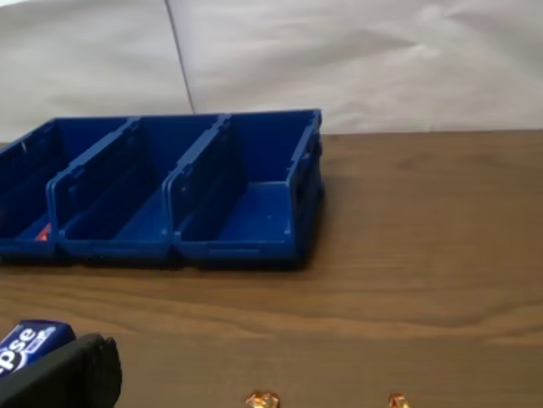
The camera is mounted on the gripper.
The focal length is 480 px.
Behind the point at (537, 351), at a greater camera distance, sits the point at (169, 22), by 30.6 cm.
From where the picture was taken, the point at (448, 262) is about 37.2 cm away.
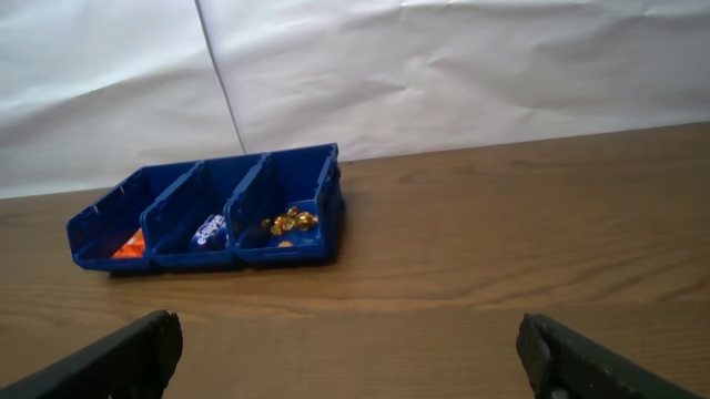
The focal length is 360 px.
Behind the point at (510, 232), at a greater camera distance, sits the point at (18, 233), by 20.6 cm.
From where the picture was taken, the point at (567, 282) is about 32.0 cm away.
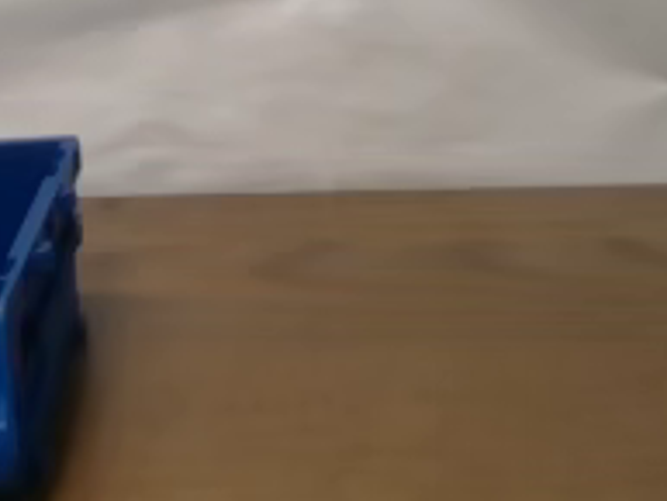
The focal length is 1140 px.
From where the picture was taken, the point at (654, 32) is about 59.4 cm away.
